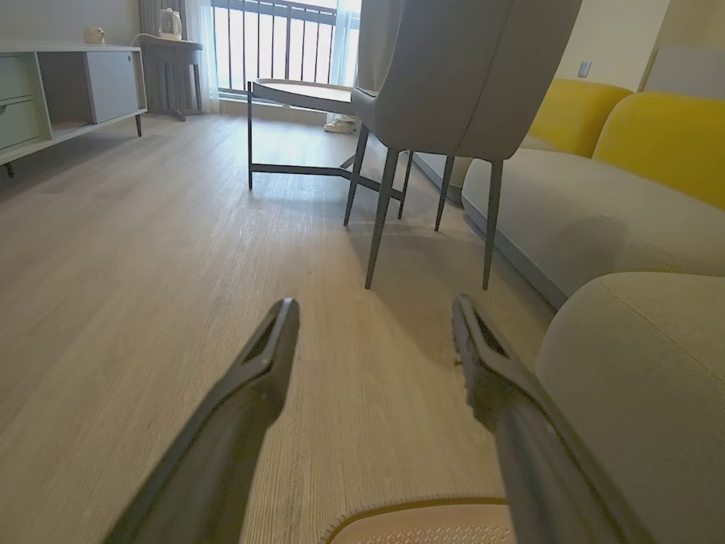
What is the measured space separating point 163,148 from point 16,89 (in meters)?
0.994

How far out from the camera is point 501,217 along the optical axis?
1.423 metres

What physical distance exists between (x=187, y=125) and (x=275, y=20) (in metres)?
1.374

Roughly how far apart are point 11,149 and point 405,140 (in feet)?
4.794

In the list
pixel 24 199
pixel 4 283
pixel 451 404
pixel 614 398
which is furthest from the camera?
pixel 24 199

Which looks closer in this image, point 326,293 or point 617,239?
point 617,239

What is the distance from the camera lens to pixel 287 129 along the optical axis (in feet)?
10.658

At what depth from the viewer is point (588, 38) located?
7.745ft

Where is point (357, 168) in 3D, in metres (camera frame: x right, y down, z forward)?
(-0.020, -0.405, 1.507)

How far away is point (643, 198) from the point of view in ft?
3.480

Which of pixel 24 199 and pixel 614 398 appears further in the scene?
pixel 24 199

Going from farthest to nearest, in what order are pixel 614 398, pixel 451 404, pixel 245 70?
pixel 245 70, pixel 451 404, pixel 614 398

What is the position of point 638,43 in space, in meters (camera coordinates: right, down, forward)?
(1.519, -1.265, 1.972)

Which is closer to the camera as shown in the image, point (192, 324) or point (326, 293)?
point (192, 324)

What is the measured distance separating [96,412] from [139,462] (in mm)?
152

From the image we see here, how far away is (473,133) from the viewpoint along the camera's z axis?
988 mm

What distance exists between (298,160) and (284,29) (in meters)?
1.979

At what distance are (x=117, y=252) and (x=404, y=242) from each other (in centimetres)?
97.0

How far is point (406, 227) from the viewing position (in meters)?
1.652

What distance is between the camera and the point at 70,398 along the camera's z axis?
750 millimetres

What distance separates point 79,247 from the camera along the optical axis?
1.251 meters

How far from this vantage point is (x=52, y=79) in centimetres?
179.4

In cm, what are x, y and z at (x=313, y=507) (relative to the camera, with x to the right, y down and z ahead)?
(-7.4, 35.7, 60.0)
